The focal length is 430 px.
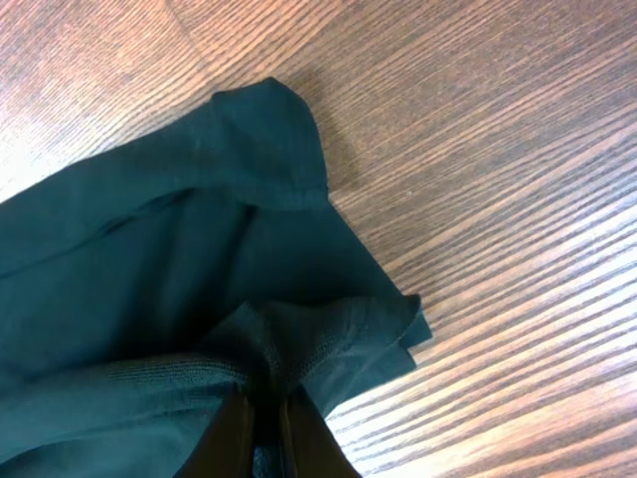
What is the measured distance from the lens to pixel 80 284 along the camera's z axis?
0.262 m

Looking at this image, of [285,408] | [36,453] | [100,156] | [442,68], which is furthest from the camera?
[36,453]

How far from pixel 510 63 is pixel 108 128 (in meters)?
0.220

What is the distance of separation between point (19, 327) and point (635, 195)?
36.5cm

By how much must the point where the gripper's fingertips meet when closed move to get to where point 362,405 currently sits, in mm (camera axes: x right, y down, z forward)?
(35, 61, 157)

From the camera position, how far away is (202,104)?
23.1 cm

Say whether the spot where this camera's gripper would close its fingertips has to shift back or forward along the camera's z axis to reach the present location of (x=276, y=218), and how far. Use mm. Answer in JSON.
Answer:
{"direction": "forward", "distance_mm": 143}

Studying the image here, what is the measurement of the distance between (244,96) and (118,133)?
86 mm

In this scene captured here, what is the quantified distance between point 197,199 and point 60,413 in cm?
15.8

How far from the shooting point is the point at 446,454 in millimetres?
248

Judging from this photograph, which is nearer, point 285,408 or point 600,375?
point 285,408

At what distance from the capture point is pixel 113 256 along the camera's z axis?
25.5 cm

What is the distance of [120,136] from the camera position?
9.70 inches

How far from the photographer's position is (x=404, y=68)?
0.217 m

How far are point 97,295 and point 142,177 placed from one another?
86mm

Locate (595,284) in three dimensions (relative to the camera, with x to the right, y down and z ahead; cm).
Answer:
(13.3, 2.2, 22.1)

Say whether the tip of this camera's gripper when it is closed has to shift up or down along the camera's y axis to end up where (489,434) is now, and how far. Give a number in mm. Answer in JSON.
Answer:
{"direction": "down", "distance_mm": 71}

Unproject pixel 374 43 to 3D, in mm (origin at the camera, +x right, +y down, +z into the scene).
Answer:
(28, -98, 217)

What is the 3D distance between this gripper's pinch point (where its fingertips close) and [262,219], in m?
0.153

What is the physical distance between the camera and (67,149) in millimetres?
253

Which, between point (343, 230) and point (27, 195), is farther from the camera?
point (27, 195)

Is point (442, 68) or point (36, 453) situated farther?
point (36, 453)

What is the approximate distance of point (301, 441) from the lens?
64 millimetres

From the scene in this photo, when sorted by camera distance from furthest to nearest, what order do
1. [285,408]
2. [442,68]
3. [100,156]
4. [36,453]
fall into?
[36,453]
[100,156]
[442,68]
[285,408]

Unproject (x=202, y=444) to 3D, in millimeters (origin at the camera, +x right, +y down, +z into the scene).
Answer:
(-17, 30, 62)

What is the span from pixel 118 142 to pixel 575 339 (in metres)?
0.271

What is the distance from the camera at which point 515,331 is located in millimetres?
231
